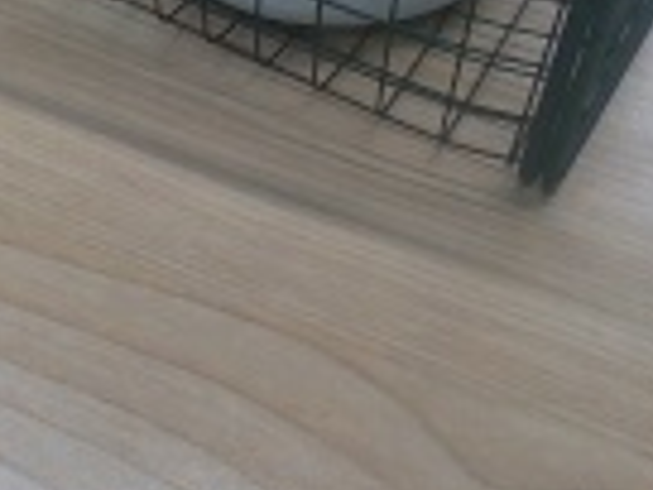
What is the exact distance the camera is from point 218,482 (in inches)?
6.04

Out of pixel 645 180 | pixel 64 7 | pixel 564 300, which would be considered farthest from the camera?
pixel 64 7

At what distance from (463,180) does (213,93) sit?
52 mm

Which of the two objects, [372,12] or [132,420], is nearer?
[132,420]

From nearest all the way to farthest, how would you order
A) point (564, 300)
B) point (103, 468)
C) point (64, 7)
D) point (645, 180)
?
point (103, 468) < point (564, 300) < point (645, 180) < point (64, 7)

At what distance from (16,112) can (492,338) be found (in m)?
0.102

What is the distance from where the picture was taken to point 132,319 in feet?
0.566

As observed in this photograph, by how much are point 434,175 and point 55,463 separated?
9.0cm

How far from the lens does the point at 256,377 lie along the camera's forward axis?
16.7 cm

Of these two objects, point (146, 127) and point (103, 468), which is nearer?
point (103, 468)

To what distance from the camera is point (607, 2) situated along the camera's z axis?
0.169m

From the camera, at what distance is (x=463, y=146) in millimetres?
207

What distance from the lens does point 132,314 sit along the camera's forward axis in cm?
17.4

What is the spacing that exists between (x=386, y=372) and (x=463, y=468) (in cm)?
2.0

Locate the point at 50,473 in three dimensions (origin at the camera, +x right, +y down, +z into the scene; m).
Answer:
(-0.042, 0.034, 0.151)

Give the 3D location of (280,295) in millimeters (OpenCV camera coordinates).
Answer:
(-8, 9, 179)

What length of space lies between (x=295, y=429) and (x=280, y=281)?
3.0cm

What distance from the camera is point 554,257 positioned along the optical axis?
0.620 feet

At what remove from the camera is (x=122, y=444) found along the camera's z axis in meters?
0.156

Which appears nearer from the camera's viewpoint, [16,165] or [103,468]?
[103,468]

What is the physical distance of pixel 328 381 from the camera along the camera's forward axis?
0.549ft

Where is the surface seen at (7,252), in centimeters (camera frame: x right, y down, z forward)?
(-5.7, 0.1, 18.0)

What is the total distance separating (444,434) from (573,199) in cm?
5.8
